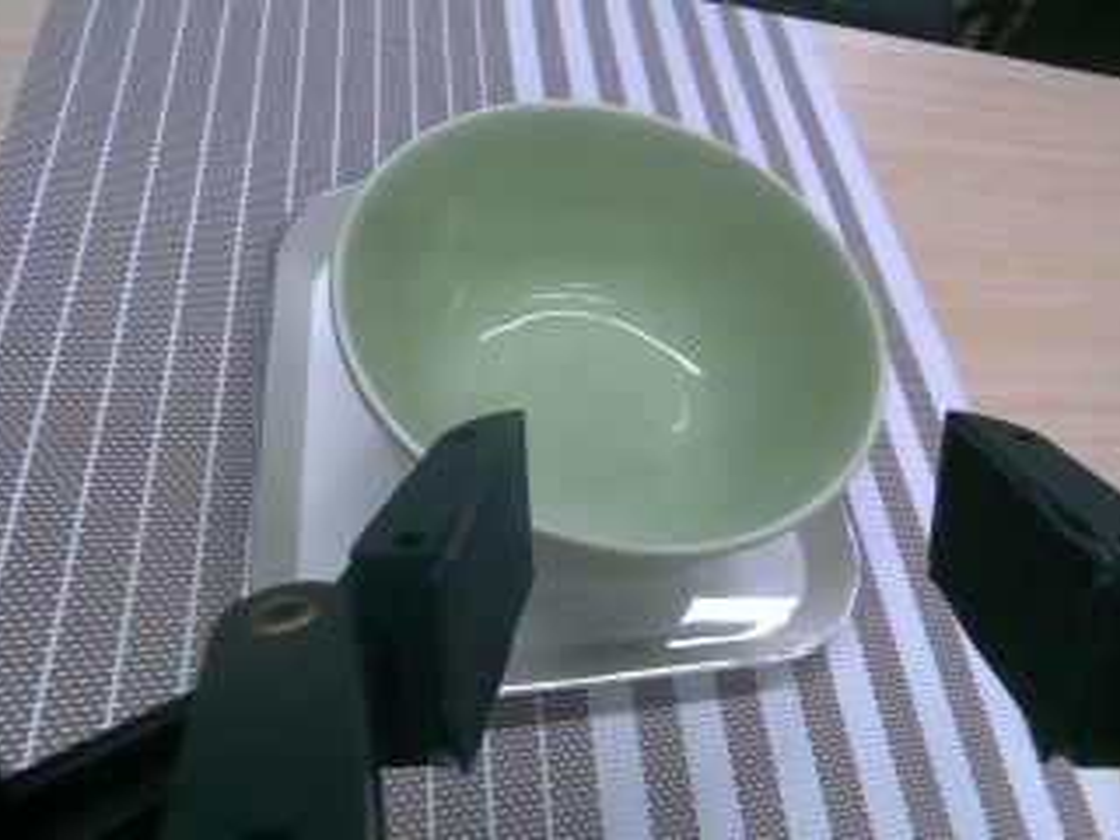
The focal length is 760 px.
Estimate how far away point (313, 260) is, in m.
0.220
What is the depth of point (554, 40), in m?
0.313
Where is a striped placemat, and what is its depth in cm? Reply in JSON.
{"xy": [208, 110], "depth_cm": 24.5}
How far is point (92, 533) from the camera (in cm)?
17.4
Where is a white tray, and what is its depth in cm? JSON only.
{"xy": [747, 610], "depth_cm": 20.6}
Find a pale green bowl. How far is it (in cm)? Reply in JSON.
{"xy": [593, 278], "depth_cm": 21.8}
